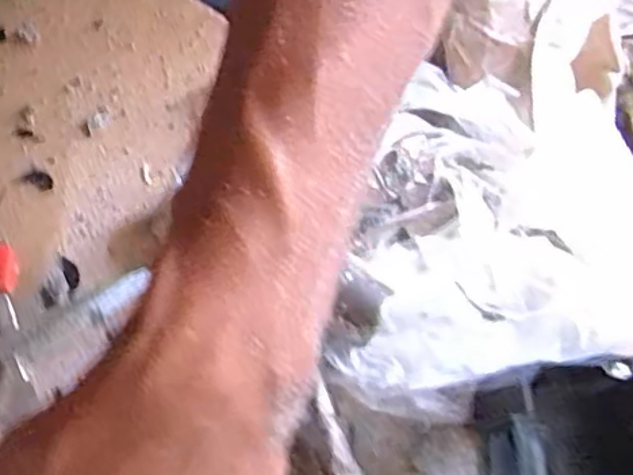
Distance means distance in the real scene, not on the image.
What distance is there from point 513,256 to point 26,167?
0.195 meters

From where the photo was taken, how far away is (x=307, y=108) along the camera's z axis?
0.176m

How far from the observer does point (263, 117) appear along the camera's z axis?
6.92 inches

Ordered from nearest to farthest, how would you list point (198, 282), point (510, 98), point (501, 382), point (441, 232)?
point (198, 282) < point (501, 382) < point (441, 232) < point (510, 98)

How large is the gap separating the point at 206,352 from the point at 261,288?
19 millimetres

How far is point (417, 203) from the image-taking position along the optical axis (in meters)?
0.320

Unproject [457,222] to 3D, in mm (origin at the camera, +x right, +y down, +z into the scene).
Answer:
(55, -6, 317)

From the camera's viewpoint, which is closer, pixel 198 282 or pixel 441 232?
pixel 198 282

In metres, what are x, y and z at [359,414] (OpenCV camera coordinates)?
(0.015, 0.064, 0.288)

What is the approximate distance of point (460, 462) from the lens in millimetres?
291

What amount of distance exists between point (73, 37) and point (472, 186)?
0.179m

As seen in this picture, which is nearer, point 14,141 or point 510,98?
point 14,141

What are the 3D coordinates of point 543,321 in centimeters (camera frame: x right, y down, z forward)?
(7.9, 2.9, 29.0)

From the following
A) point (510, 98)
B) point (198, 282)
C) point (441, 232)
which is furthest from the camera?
point (510, 98)

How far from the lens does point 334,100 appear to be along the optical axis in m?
0.180

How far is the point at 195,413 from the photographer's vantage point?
0.565ft

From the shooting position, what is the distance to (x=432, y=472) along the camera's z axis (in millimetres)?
287

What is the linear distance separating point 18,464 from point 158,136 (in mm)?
163

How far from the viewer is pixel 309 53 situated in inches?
6.95

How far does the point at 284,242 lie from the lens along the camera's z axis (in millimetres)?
177
